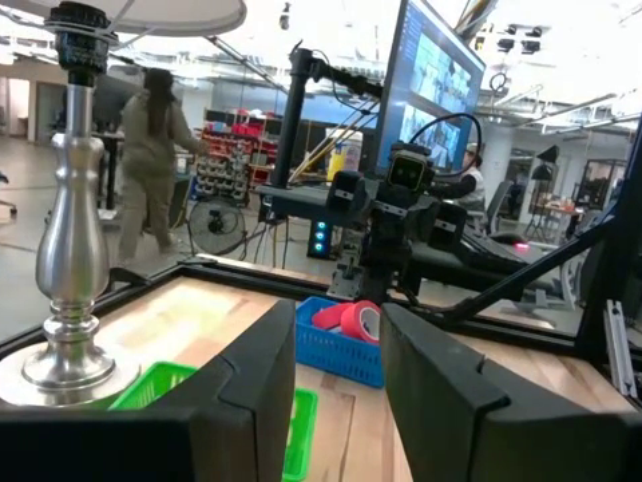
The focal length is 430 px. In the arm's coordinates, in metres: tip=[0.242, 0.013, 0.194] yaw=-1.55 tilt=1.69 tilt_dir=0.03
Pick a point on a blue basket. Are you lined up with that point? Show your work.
Blue basket: pixel (329, 352)
Spot straight below the gripper: below the image
Gap right in the image ≈ 0.053 m
Gap up in the image ≈ 0.365 m
Image right, in the arm's axes = (cos(yaw), sin(yaw)) = (cos(-1.55), sin(-1.55)) = (0.021, -1.000)
Image up, in the arm's axes = (-sin(yaw), cos(yaw)) = (1.000, 0.021)
Move = gap right × image right + gap up × image up = 0.053 × (0.021, -1.000) + 0.365 × (1.000, 0.021) = (0.366, -0.045) m
Goal = tip + move = (0.242, 0.013) + (0.366, -0.045) = (0.608, -0.032) m
Length of the move = √(0.366² + (-0.045)²) = 0.369 m
Lined up (within 0.02 m)? 0.369 ≥ 0.02, so no
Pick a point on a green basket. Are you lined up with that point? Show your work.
Green basket: pixel (166, 374)
Spot straight below the gripper: below the image
Gap right in the image ≈ -0.103 m
Gap up in the image ≈ 0.236 m
Image right, in the arm's axes = (cos(yaw), sin(yaw)) = (cos(-1.55), sin(-1.55)) = (0.021, -1.000)
Image up, in the arm's axes = (-sin(yaw), cos(yaw)) = (1.000, 0.021)
Move = gap right × image right + gap up × image up = -0.103 × (0.021, -1.000) + 0.236 × (1.000, 0.021) = (0.234, 0.108) m
Goal = tip + move = (0.242, 0.013) + (0.234, 0.108) = (0.476, 0.121) m
Length of the move = √(0.234² + 0.108²) = 0.258 m
Lined up (within 0.02 m)? 0.258 ≥ 0.02, so no
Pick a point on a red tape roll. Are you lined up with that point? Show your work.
Red tape roll: pixel (359, 320)
Spot straight below the gripper: below the image
Gap right in the image ≈ 0.082 m
Gap up in the image ≈ 0.379 m
Image right, in the arm's axes = (cos(yaw), sin(yaw)) = (cos(-1.55), sin(-1.55)) = (0.021, -1.000)
Image up, in the arm's axes = (-sin(yaw), cos(yaw)) = (1.000, 0.021)
Move = gap right × image right + gap up × image up = 0.082 × (0.021, -1.000) + 0.379 × (1.000, 0.021) = (0.381, -0.074) m
Goal = tip + move = (0.242, 0.013) + (0.381, -0.074) = (0.623, -0.061) m
Length of the move = √(0.381² + (-0.074)²) = 0.388 m
Lined up (within 0.02 m)? 0.388 ≥ 0.02, so no
